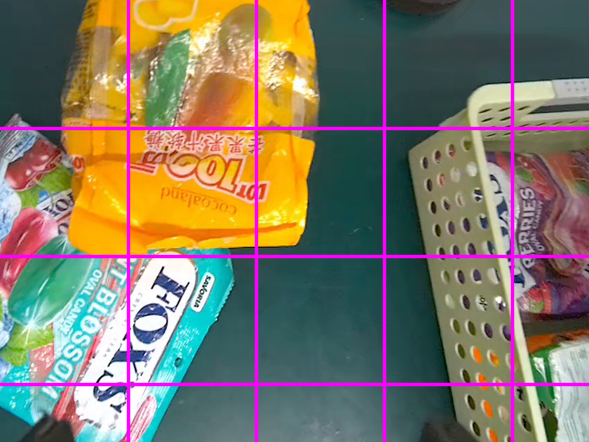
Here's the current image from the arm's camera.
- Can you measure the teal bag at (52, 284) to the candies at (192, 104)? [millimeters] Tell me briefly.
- About 121 mm.
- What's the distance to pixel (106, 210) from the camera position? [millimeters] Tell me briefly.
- 238 mm.
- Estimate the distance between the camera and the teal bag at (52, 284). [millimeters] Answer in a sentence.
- The teal bag at (52, 284) sits about 242 mm away.
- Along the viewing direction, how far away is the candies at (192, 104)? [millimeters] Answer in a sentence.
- That's 258 mm.
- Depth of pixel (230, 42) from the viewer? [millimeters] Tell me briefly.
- About 255 mm.
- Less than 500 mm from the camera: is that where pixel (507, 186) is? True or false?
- true
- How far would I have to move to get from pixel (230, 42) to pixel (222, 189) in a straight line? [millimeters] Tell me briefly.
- About 79 mm, straight-line.
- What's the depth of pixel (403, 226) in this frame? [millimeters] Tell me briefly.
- Maybe 343 mm.
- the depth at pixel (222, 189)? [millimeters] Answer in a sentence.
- Its depth is about 253 mm.
